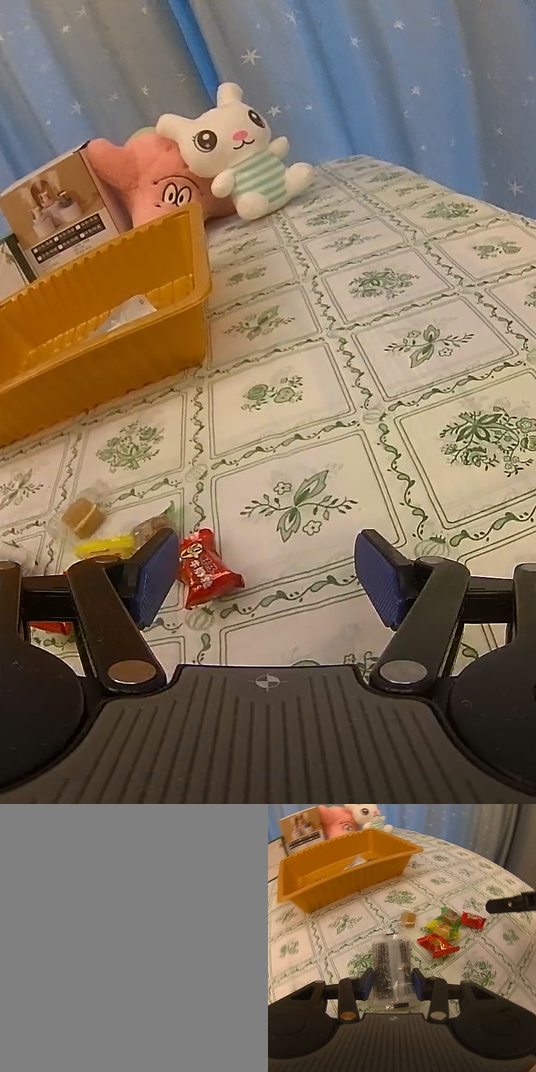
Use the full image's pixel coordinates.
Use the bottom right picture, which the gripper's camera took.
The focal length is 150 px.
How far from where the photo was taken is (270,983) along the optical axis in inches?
5.94

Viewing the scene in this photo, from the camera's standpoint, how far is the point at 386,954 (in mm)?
156

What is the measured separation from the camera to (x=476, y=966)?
0.589 feet

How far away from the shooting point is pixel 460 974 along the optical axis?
0.173 meters

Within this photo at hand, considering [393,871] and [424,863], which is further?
[424,863]

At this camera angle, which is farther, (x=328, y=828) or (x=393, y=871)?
(x=328, y=828)

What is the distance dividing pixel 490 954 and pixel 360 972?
174 millimetres

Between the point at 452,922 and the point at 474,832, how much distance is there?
110.8 cm

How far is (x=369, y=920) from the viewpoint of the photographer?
22.6cm

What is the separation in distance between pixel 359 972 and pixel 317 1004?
110 mm

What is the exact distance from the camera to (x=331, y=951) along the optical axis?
0.191 m

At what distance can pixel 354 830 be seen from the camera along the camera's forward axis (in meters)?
0.436

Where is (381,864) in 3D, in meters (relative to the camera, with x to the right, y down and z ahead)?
(-0.034, -0.125, 0.240)

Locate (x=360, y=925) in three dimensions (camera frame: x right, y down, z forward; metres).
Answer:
(-0.060, -0.017, 0.219)

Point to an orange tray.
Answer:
[340, 867]

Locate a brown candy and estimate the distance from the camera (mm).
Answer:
(408,919), 213 mm

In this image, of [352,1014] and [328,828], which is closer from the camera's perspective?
[352,1014]

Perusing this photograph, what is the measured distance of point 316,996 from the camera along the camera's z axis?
0.233 ft

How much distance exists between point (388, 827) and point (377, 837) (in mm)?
206
